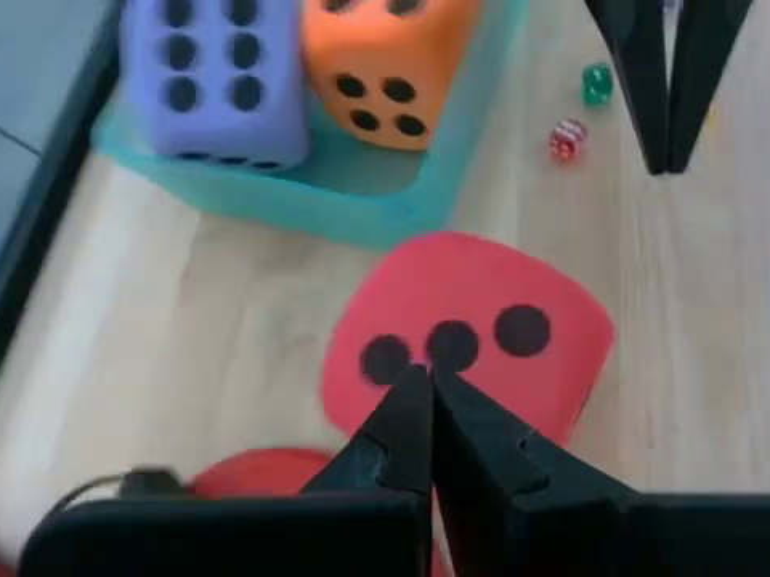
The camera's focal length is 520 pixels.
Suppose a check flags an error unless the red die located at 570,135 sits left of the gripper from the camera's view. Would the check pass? no
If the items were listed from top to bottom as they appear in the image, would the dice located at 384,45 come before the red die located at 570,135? yes
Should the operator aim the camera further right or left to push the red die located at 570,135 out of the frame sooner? left
